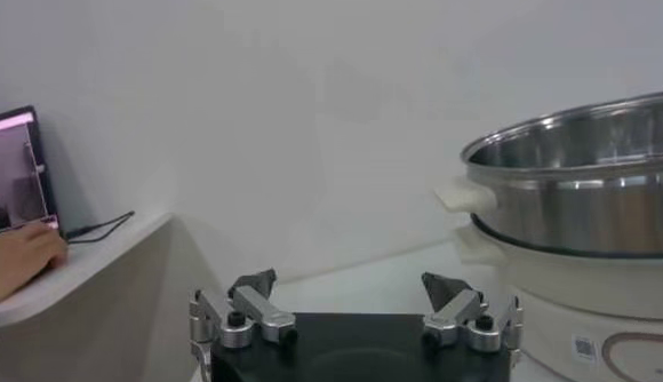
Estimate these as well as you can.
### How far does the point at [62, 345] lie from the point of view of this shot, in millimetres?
824 millimetres.

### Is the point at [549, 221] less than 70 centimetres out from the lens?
Yes.

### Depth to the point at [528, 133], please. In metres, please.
0.490 metres.

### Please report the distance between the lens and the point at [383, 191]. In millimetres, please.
711 millimetres.

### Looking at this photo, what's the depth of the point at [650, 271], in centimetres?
26.7 centimetres.

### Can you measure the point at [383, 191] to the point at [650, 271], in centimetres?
46.7 centimetres.

